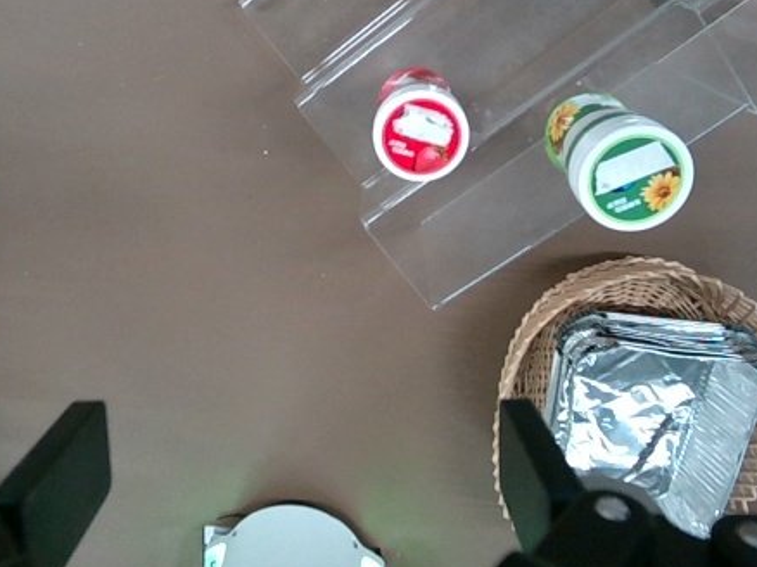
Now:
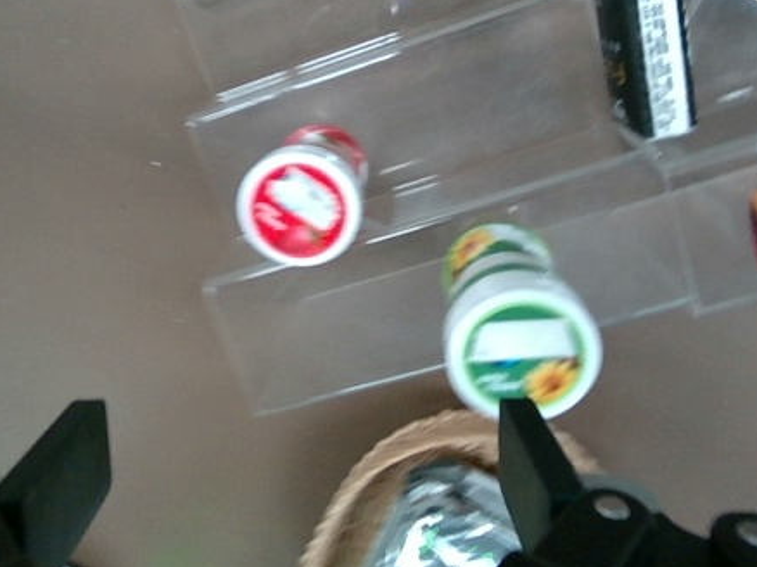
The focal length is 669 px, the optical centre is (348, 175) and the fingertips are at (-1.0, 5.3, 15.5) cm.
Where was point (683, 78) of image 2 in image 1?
out of view
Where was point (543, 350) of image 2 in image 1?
[649, 168]
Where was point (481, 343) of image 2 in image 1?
[600, 179]
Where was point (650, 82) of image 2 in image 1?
out of view
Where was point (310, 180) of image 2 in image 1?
[423, 110]
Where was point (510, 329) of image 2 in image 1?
[619, 161]
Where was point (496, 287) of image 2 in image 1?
[597, 137]
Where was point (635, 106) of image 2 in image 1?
out of view
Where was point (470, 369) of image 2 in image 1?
[599, 200]
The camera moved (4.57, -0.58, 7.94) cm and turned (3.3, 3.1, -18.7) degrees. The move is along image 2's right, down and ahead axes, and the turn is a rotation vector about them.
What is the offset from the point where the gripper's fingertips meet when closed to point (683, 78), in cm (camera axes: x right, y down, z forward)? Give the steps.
Same point in image 1: out of view, so can't triangulate
Depth by eye ≈ 30.3 cm
Right of the camera = (x − centre x) × depth / focal length = (683 − 348) × 30.3 / 669 = 15.2 cm
Down from the camera = (y − centre y) × depth / focal length = (78 − 175) × 30.3 / 669 = -4.4 cm
Offset = (right, down, depth) − fingertips = (15.2, -4.4, 30.3) − (-1.0, 5.3, 15.5) = (16.2, -9.7, 14.8) cm
If I closed now, would that point be between the fingertips? no
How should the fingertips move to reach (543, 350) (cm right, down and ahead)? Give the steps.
Same point in image 1: (649, 168)
Lens distortion: small
Corrected for the turn = (649, 168) rotated by (-3.3, -3.1, 18.7) degrees = (589, 295)
Disparity in y = 295 − 350 = -55 px
Pixels from centre = 295 − 175 = 120 px
Depth = (focal length × move down − pixels from centre × move ahead) / disparity = (669 × (-0.58) − 120 × 7.94) / (-55) = (-388.02 − 952.8) / (-55) = -1340.82 / (-55) = 24.4 cm
Right of the camera = (x − centre x) × depth / focal length = (543 − 348) × 24.4 / 669 = 7.1 cm
Down from the camera = (y − centre y) × depth / focal length = (350 − 175) × 24.4 / 669 = 6.4 cm
Offset = (right, down, depth) − fingertips = (7.1, 6.4, 24.4) − (-1.0, 5.3, 15.5) = (8.1, 1.1, 8.9) cm
If I closed now, would that point be between the fingertips? no
